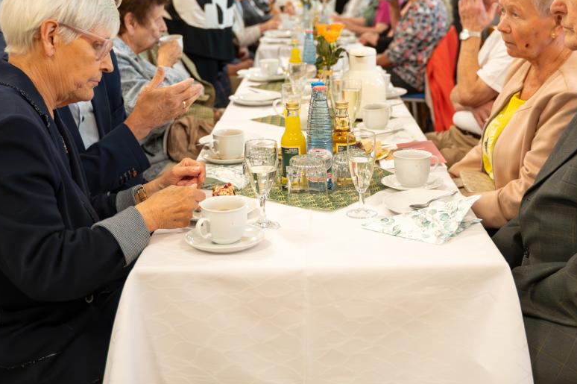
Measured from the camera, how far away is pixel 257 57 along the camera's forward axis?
18.9 feet

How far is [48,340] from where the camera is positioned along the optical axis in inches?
61.3

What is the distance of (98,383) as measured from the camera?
1587 mm

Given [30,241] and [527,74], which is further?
[527,74]

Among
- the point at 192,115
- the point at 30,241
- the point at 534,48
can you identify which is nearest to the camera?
the point at 30,241

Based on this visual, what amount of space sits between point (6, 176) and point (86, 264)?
0.22m

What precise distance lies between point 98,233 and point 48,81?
351 mm

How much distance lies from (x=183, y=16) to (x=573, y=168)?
3438mm

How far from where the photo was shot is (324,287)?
59.1 inches

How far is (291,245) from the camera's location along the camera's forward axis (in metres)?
1.60

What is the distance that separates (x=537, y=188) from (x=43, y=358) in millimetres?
1097

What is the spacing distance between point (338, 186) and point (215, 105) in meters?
2.98

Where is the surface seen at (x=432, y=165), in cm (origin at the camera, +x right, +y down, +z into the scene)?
(41, -7, 220)

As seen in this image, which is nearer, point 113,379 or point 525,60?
point 113,379

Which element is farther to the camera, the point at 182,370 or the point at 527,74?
the point at 527,74

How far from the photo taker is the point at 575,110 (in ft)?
6.49

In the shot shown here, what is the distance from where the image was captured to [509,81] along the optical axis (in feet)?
8.27

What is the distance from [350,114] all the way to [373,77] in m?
0.27

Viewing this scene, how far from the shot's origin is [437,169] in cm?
217

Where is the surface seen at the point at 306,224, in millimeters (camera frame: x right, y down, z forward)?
(41, 71, 1733)

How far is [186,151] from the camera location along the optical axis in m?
3.07

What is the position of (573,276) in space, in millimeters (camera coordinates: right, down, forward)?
(569, 168, 1540)

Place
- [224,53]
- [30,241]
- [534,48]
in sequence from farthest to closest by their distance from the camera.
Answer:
[224,53] → [534,48] → [30,241]
